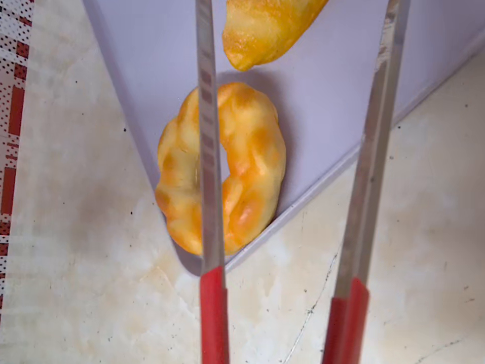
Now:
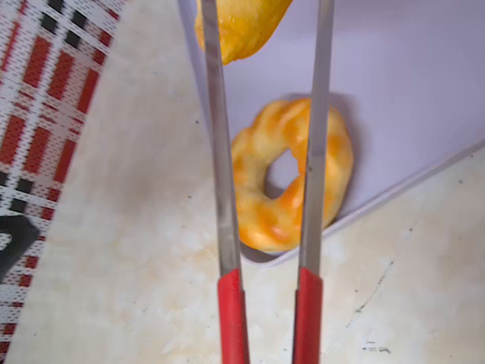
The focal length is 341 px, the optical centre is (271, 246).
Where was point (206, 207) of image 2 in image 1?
[149, 221]
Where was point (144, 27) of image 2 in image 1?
[60, 29]
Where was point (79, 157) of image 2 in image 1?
[21, 184]
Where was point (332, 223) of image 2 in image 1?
[272, 221]
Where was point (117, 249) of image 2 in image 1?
[74, 278]
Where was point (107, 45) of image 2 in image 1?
[26, 57]
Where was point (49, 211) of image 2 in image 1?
[4, 246]
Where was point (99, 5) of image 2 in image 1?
[8, 15]
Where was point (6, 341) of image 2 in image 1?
out of view
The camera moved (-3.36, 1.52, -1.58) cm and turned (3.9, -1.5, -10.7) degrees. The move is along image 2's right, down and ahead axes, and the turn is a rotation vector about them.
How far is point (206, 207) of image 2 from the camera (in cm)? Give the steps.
Same point in image 1: (149, 221)
Lens distortion: small
Corrected for the turn = (149, 221) rotated by (-3.9, 1.5, 10.7) degrees = (164, 223)
Shift in x = 164 - 206 = -42 px
Pixels from centre = 164 - 271 = -107 px
Depth = (focal length * move right - pixels from centre * move ahead) / shift = (341 * (-3.36) - (-107) * (-1.58)) / (-42) = (-1145.76 - 169.06) / (-42) = -1314.82 / (-42) = 31.3 cm
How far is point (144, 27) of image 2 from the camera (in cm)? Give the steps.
Same point in image 1: (60, 29)
Lens distortion: small, but non-square pixels can throw off triangulation
Depth ≈ 45.8 cm
